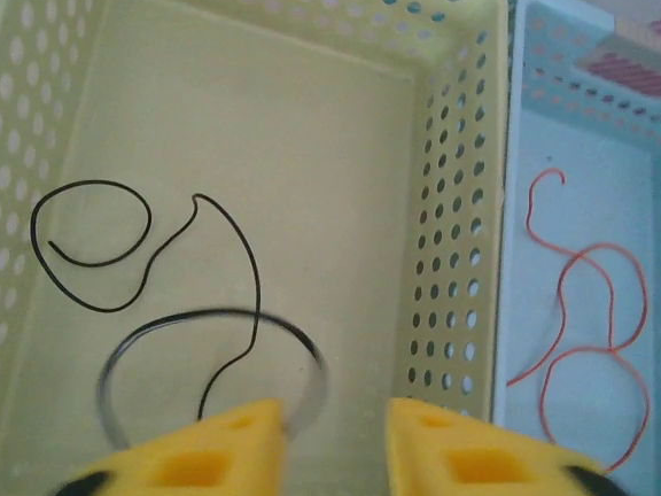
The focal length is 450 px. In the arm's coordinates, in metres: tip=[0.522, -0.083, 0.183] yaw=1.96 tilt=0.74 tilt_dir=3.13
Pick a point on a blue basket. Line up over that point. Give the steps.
Blue basket: pixel (607, 111)
Spot straight below the gripper: (234, 380)
Offset right in the image ≈ 0.245 m
Offset up in the image ≈ 0.176 m
Image right, in the arm's axes = (cos(yaw), sin(yaw)) = (cos(1.96), sin(1.96)) = (-0.379, 0.925)
Image up, in the arm's axes = (-sin(yaw), cos(yaw)) = (-0.925, -0.379)
Move = offset right × image right + offset up × image up = 0.245 × (-0.379, 0.925) + 0.176 × (-0.925, -0.379) = (-0.256, 0.160) m
Goal = tip + move = (0.522, -0.083) + (-0.256, 0.160) = (0.266, 0.077) m
Distance to move = √((-0.256)² + 0.160²) = 0.302 m
Lined up before moving (within 0.02 m)? 0.302 ≥ 0.02, so no
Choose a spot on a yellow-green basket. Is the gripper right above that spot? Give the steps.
Yellow-green basket: pixel (332, 107)
Spot straight below the gripper: (234, 380)
Offset right in the image ≈ 0.052 m
Offset up in the image ≈ 0.160 m
Image right, in the arm's axes = (cos(yaw), sin(yaw)) = (cos(1.96), sin(1.96)) = (-0.379, 0.925)
Image up, in the arm's axes = (-sin(yaw), cos(yaw)) = (-0.925, -0.379)
Move = offset right × image right + offset up × image up = 0.052 × (-0.379, 0.925) + 0.160 × (-0.925, -0.379) = (-0.168, -0.013) m
Goal = tip + move = (0.522, -0.083) + (-0.168, -0.013) = (0.354, -0.096) m
Distance to move = √((-0.168)² + (-0.013)²) = 0.169 m
Lined up (within 0.02 m)? 0.169 ≥ 0.02, so no
